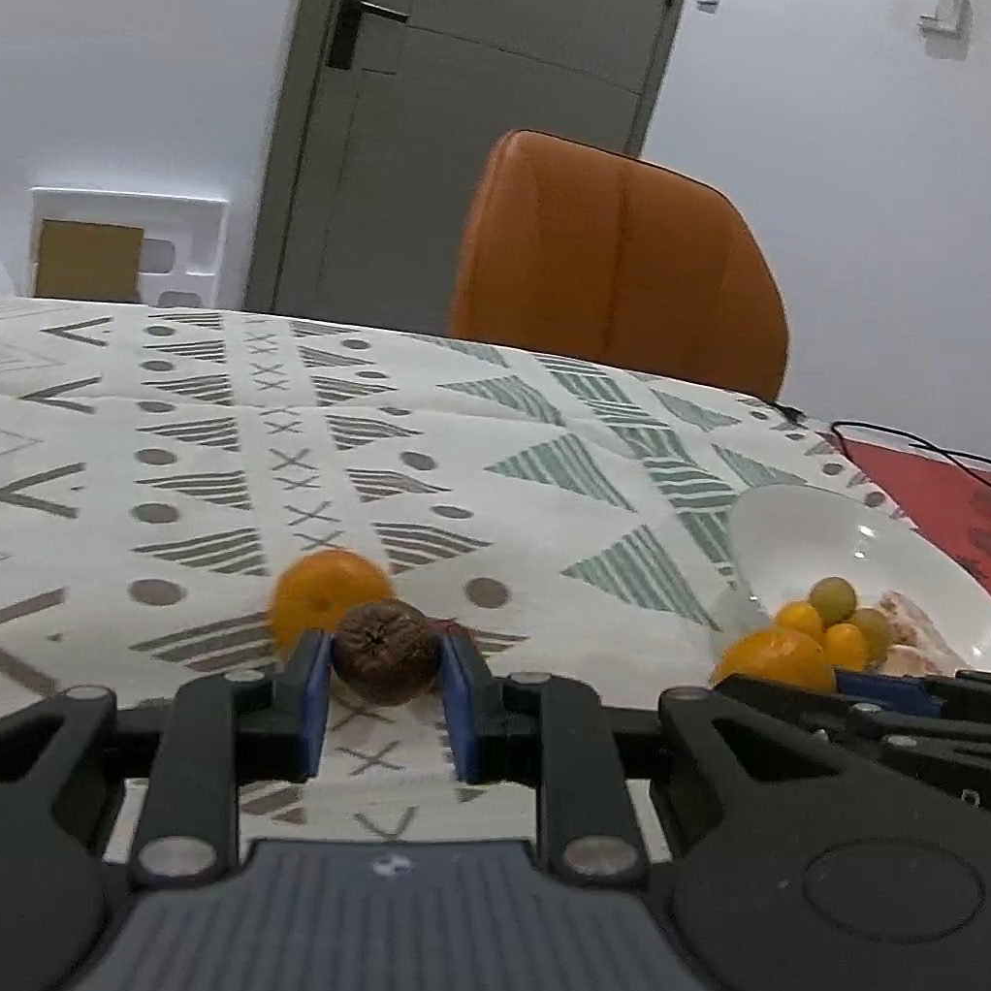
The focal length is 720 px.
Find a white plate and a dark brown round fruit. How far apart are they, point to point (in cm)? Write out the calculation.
White plate: at (792, 537), depth ≈ 33.9 cm
Dark brown round fruit: at (383, 642), depth ≈ 14.1 cm
Offset across the image ≈ 21.4 cm
Depth offset = 33.9 - 14.1 = 19.8 cm
Distance = √(offset across the image² + depth offset²) = √(21.4² + 19.8²) = 29.2 cm
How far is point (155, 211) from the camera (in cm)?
150.1
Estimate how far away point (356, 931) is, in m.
0.050
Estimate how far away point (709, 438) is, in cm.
46.8
